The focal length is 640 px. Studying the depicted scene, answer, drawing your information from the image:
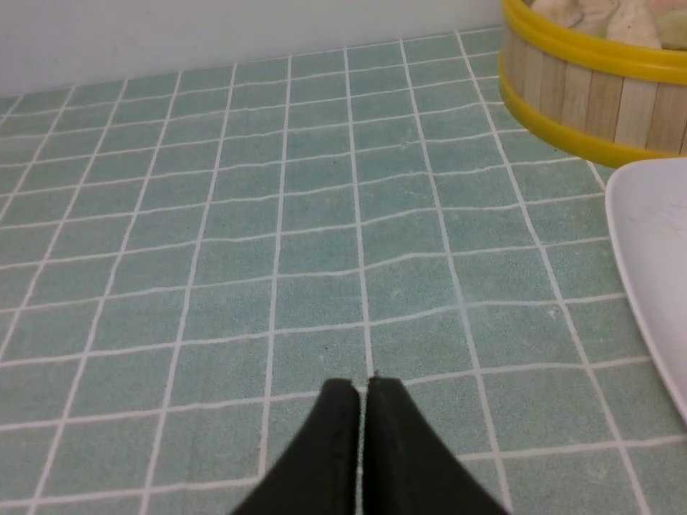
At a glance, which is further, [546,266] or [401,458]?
[546,266]

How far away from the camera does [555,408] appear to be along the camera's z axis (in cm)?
27.0

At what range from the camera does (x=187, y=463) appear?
274 mm

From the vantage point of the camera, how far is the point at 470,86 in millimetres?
493

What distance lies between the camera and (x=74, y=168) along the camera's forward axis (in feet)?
1.563

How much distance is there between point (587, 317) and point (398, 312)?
90mm

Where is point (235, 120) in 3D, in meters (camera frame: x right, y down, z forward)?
(-0.083, -0.106, 0.502)

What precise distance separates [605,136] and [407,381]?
0.203 metres

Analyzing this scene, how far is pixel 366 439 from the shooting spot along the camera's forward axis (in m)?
0.100

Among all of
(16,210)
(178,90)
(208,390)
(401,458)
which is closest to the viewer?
(401,458)

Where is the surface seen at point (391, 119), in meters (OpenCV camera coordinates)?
(0.035, -0.101, 0.473)

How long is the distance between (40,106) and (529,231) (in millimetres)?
432

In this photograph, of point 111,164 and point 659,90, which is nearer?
point 659,90

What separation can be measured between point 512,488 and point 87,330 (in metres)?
0.228

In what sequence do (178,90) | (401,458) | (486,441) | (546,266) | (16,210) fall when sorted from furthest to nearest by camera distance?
(178,90)
(16,210)
(546,266)
(486,441)
(401,458)

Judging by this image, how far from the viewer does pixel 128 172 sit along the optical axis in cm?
46.4

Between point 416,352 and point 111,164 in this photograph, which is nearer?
point 416,352

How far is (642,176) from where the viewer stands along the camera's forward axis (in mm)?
343

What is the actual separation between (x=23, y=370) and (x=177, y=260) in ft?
0.324

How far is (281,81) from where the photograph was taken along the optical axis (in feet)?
1.785

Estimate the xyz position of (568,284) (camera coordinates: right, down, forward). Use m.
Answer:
(0.113, 0.013, 0.324)

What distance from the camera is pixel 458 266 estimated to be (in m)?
0.343

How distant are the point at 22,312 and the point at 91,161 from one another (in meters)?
0.157
